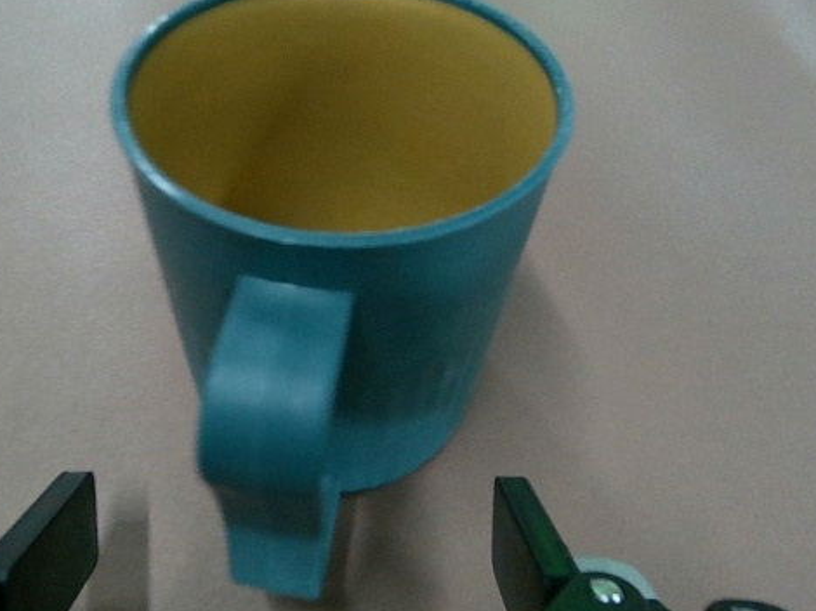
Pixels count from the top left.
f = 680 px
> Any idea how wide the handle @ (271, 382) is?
1.8 cm
